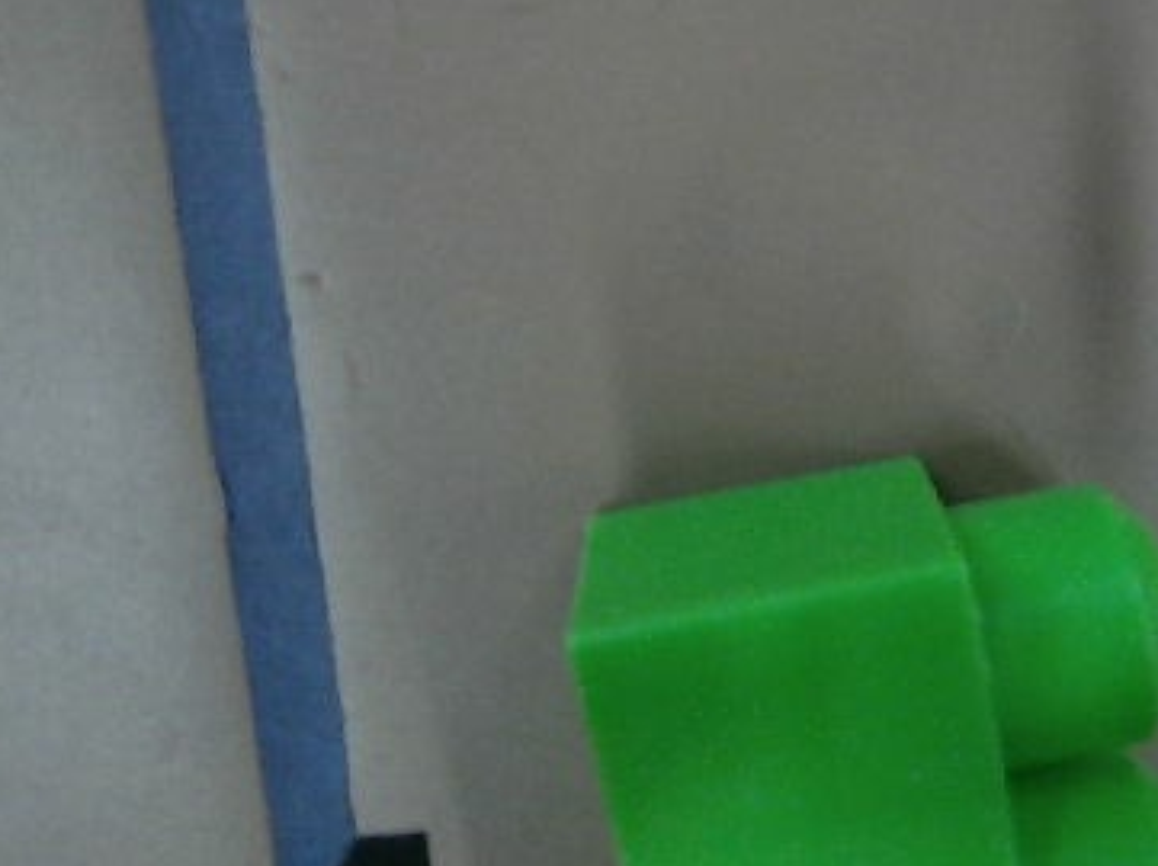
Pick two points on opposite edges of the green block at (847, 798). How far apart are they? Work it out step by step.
True size ~ 5.2 cm
Edge pixels: (620, 840), (1113, 751)
Apparent size = sqrt((1113 - 620)**2 + (840 - 751)**2) = 501 px
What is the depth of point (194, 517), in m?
0.17
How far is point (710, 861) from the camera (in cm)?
14.0
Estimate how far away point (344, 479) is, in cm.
16.4
